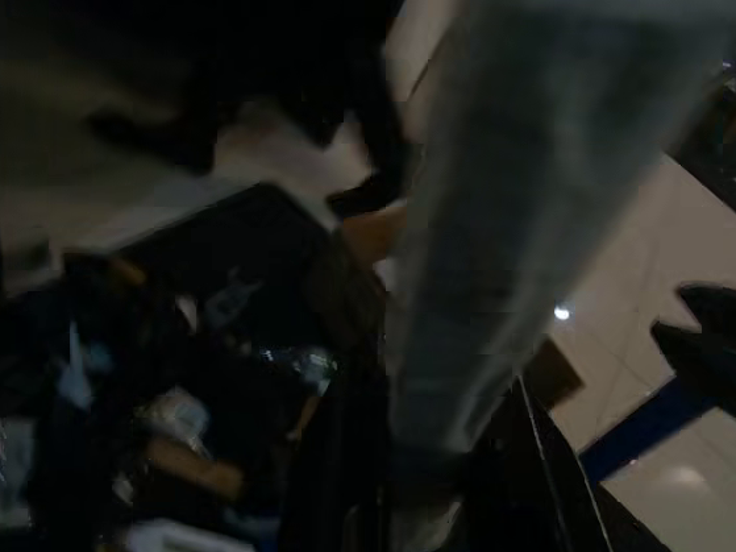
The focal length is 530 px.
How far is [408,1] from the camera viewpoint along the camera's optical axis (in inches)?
32.61

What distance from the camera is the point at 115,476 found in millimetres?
440

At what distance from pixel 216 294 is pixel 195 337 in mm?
84

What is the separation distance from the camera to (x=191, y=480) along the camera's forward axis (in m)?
0.463

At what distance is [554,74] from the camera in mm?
48

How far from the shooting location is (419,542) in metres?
0.088

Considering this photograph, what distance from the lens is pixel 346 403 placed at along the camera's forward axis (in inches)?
2.82

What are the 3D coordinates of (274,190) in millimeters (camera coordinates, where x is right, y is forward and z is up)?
(-137, 786, 126)

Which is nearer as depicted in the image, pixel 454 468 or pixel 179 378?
pixel 454 468

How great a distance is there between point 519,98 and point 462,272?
0.020m

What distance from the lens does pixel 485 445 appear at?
0.071 metres

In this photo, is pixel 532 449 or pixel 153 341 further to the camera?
pixel 153 341

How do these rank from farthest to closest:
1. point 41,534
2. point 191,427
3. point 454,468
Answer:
point 191,427
point 41,534
point 454,468

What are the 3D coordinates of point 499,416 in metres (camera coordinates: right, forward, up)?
(0.018, 0.072, -0.020)

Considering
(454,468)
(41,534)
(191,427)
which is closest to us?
(454,468)

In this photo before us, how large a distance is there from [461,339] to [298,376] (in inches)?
20.66

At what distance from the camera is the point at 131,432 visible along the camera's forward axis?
0.463 m

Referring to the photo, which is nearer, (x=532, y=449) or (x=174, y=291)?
(x=532, y=449)

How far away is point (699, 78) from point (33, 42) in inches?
37.11

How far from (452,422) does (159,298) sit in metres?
0.480

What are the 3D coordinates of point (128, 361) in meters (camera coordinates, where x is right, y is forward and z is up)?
(-0.213, 0.472, -0.076)

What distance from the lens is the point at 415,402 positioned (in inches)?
2.52

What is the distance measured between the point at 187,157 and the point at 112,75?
0.574 feet
